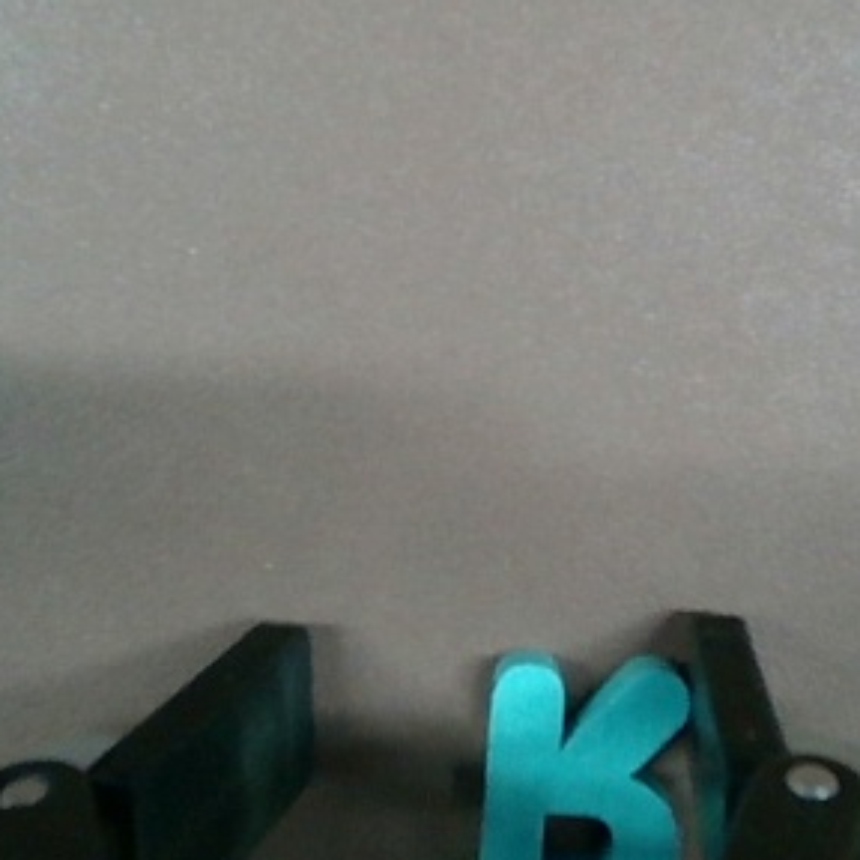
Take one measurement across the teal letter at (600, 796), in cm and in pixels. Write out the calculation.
Physical size ≈ 2.2 cm
Opposite edges: (485, 790), (666, 800)
Size in pixels = √((666 - 485)² + (800 - 790)²) = 181 px
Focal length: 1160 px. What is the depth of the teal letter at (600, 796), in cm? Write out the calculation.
Distance = focal length × physical size / size in pixels = 1160 × 2.2 / 181 = 14.1 cm
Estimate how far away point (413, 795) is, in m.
0.15
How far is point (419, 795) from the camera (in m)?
0.15
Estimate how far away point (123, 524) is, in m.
0.15
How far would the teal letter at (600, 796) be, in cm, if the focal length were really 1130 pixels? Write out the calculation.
Distance = focal length × physical size / size in pixels = 1130 × 2.2 / 181 = 13.7 cm
